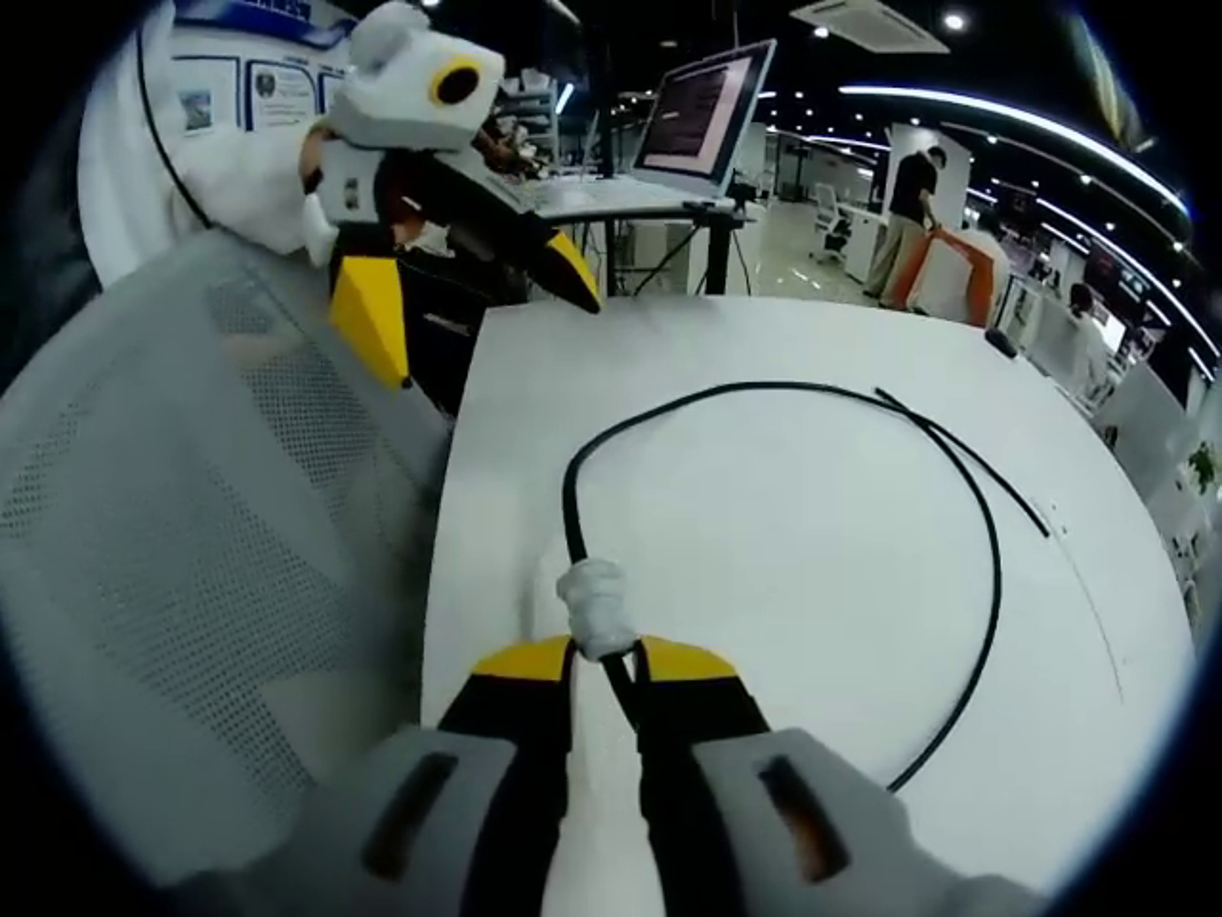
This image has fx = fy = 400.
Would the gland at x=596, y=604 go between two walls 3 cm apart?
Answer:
Yes.
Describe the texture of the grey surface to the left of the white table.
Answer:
mesh with many small holes
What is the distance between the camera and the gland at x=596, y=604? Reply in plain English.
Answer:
Around 12.2 cm.
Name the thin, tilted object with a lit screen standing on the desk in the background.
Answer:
a computer monitor
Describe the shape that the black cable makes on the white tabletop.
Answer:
a large, rough loop
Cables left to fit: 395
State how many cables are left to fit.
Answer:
395 cables
